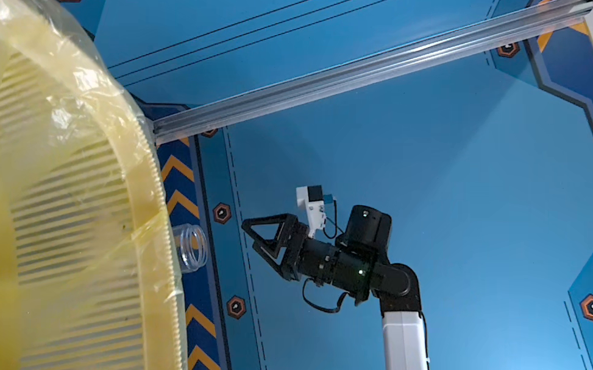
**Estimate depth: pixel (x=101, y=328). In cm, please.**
Maybe 24.1 cm.

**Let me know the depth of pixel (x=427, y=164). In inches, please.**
33.6 in.

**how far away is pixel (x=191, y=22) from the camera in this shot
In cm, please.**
Somewhere near 62.9 cm.

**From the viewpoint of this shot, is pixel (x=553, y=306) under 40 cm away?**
no

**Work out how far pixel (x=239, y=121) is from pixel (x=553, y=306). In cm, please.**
About 70.9 cm apart.

